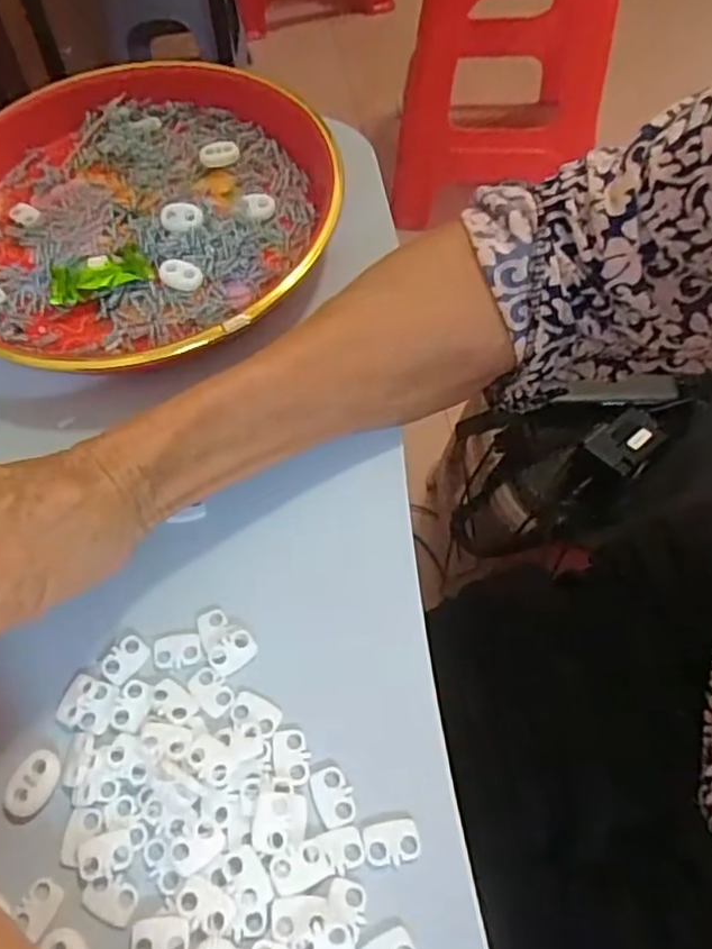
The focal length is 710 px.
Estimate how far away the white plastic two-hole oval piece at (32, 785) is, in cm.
25.2
